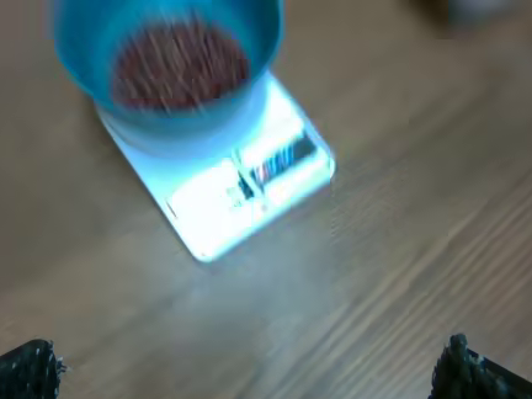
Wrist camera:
The beans at column 180, row 64: lateral and vertical shift needed to align the TCP?
A) left 6.0cm and up 4.5cm B) right 6.0cm and down 4.5cm C) right 6.0cm and up 4.5cm D) left 6.0cm and down 4.5cm
A)

The scale at column 245, row 185 within 40cm of the fingers' ends?
A) No B) Yes
B)

What's the forward offset of the beans at column 180, row 64 from the fingertips along the tool axis?
A) 40.5cm B) 28.0cm
B)

